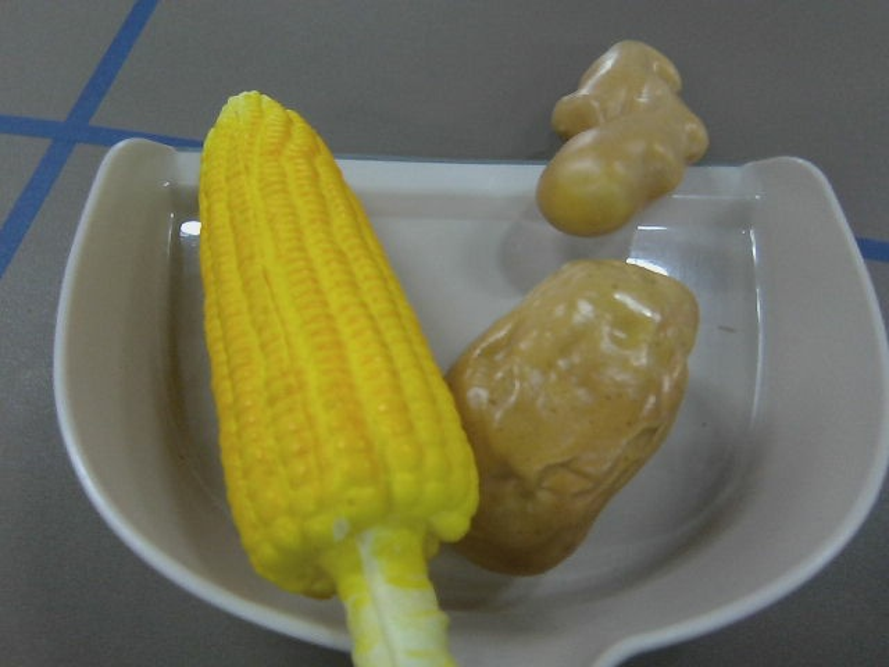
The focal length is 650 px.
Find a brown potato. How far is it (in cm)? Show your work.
Pixel: (570, 389)
Endpoints: (476, 341), (636, 470)
Size in the image = sqrt((636 - 476)^2 + (470 - 341)^2) = 206 px
True size ≈ 5.3 cm
Depth = focal length * true size / size in the image = 650 * 5.3 / 206 = 16.7 cm
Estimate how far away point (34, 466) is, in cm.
20.5
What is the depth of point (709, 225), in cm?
25.4
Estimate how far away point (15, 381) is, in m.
0.218
